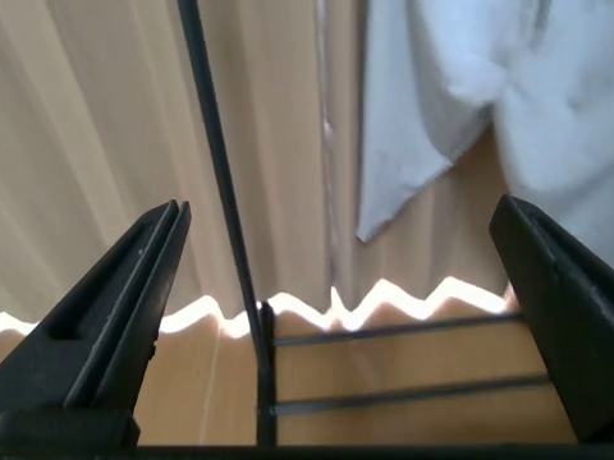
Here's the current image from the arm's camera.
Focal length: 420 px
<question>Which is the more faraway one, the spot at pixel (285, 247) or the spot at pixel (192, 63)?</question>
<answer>That would be the spot at pixel (285, 247).</answer>
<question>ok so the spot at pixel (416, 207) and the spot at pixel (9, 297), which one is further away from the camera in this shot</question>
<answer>the spot at pixel (9, 297)</answer>
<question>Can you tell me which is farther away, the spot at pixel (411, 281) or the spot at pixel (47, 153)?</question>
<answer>That's the spot at pixel (411, 281).</answer>
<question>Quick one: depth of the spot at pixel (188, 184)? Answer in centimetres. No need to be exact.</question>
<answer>Somewhere near 77 centimetres.</answer>
